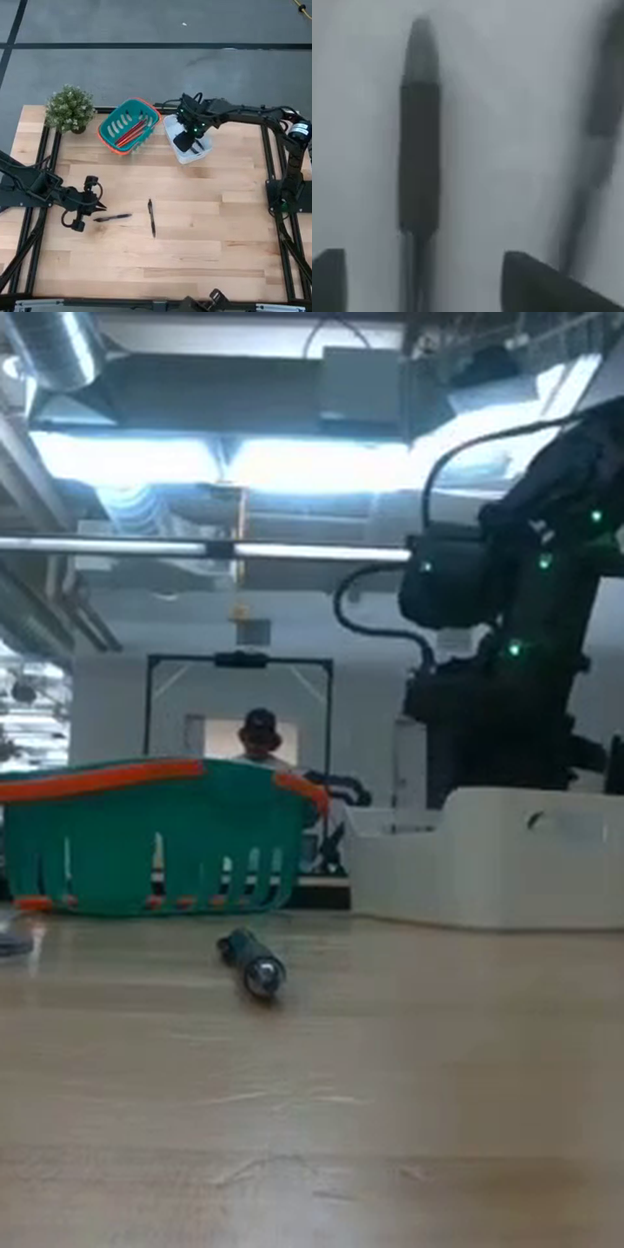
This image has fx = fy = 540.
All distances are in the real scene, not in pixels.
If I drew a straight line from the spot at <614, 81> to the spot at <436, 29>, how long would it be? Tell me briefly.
They're about 48 mm apart.
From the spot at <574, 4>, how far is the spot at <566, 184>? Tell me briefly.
46 mm
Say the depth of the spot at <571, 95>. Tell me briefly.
I'd say 150 mm.
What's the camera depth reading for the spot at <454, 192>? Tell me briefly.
Approximately 148 mm.
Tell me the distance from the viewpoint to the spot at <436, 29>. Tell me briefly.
Roughly 147 mm.
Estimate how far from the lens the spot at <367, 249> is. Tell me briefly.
Its depth is about 147 mm.
